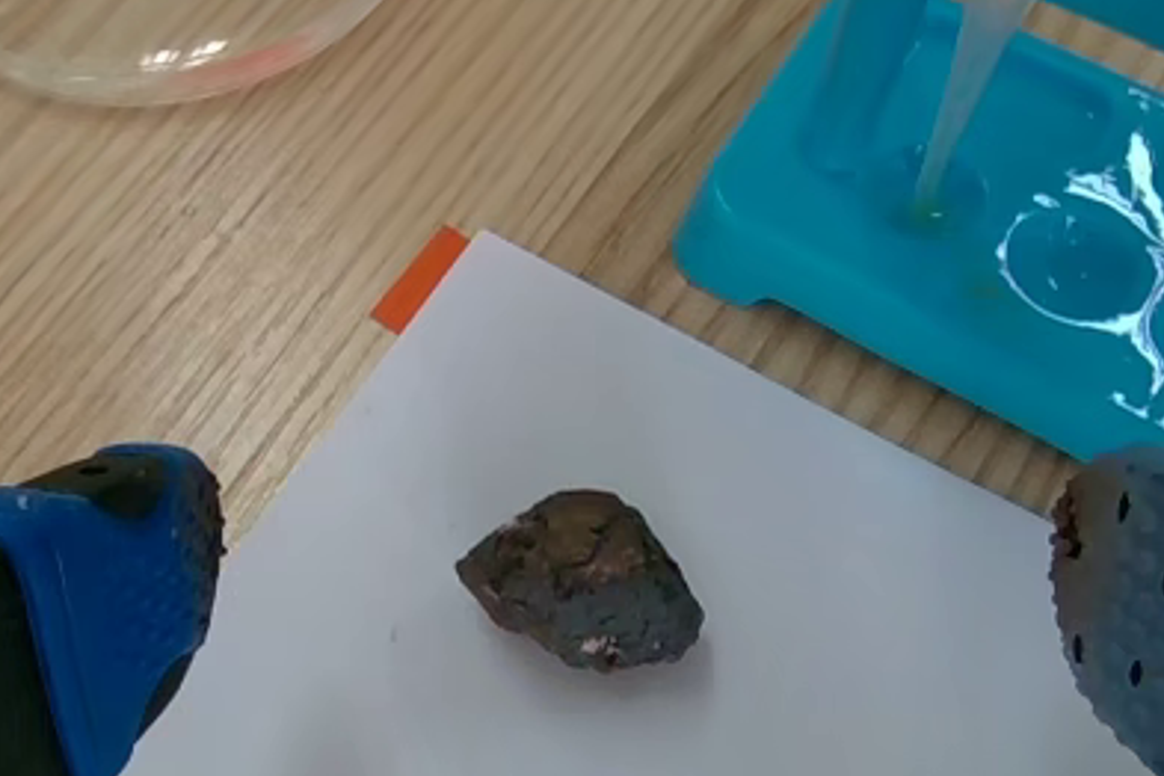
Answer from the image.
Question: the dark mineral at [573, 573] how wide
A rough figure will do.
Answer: Somewhere near 18 mm.

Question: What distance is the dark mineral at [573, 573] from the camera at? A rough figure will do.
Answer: Around 129 mm.

